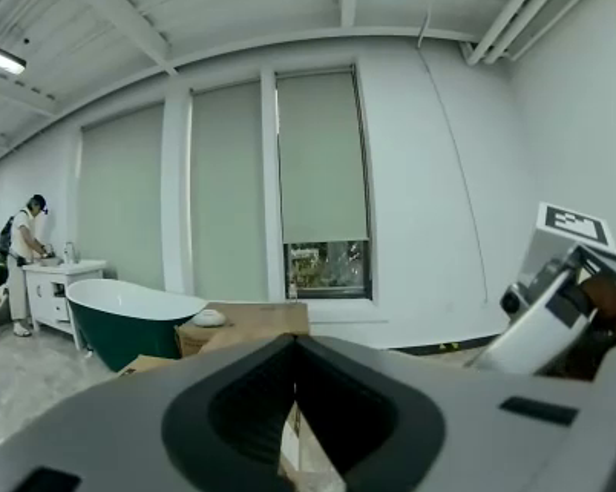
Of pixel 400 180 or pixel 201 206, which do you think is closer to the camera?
pixel 400 180

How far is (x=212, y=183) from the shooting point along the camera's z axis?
76.67 inches

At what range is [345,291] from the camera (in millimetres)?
2069

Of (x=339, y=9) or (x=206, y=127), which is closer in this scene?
(x=339, y=9)

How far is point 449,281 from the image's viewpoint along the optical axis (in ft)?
5.901

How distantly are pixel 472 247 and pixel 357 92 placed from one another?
65.47 inches

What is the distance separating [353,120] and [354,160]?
1.204ft

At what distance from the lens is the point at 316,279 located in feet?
6.790

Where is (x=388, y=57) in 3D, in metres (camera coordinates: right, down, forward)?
(0.754, -1.648, 1.634)

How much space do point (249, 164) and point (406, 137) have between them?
1.362 meters

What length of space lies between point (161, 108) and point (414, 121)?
2.486m

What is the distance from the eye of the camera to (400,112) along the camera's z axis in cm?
168.8

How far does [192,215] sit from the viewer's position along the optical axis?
1985 mm

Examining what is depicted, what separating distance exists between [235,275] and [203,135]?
1364 mm

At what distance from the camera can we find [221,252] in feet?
6.545

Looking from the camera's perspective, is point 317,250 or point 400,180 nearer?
point 400,180

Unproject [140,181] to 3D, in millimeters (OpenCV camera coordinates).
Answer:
(-1724, -641, 1972)

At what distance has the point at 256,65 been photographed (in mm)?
1679

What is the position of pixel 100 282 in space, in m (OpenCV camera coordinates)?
(-1.913, 0.390, 1.681)

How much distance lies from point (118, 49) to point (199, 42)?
2.787 ft

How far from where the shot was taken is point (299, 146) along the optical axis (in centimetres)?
189.3
